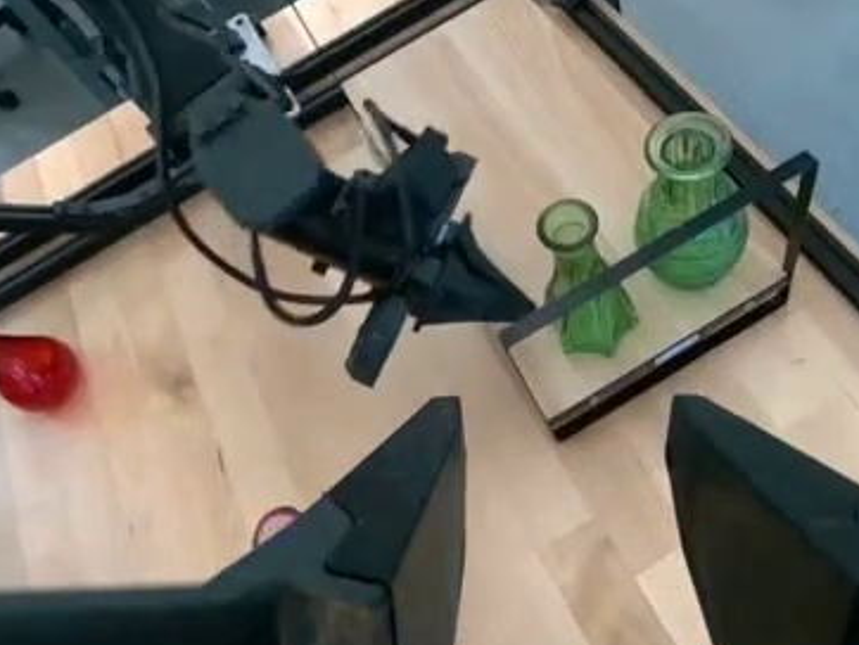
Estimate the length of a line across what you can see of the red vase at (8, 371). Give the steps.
True size ≈ 5.3 cm
Endpoints: (2, 396), (19, 336)
Size in pixels = √((19 − 2)² + (396 − 336)²) = 62 px
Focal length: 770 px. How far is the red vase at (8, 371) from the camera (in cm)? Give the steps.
Depth = focal length × true size / size in pixels = 770 × 5.3 / 62 = 65.8 cm
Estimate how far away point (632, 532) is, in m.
0.530
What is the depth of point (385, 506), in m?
0.073
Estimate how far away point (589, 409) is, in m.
0.550
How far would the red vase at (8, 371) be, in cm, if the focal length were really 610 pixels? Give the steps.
Depth = focal length × true size / size in pixels = 610 × 5.3 / 62 = 52.1 cm
